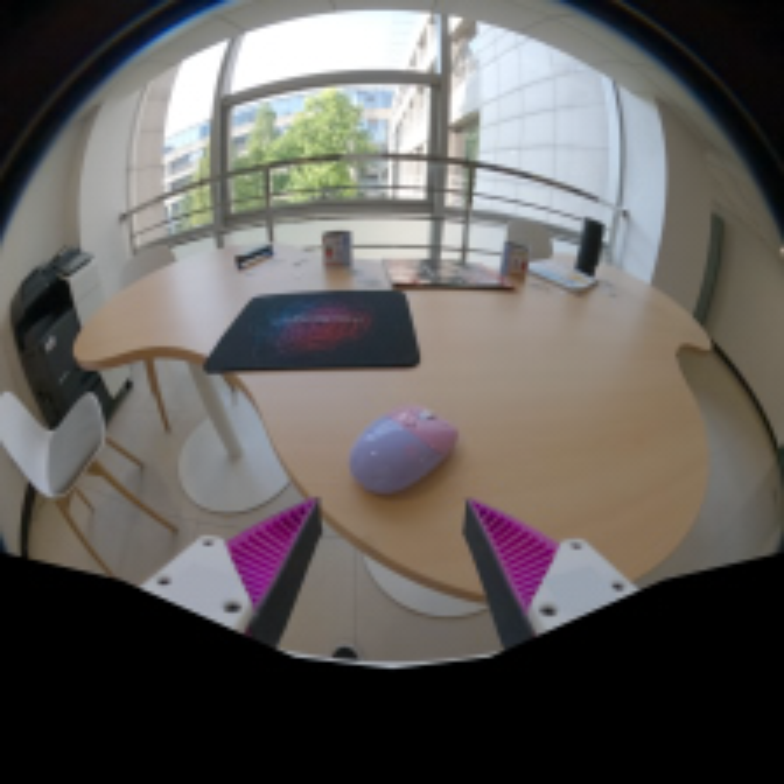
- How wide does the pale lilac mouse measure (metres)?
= 0.081
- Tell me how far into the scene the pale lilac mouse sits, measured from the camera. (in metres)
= 0.236
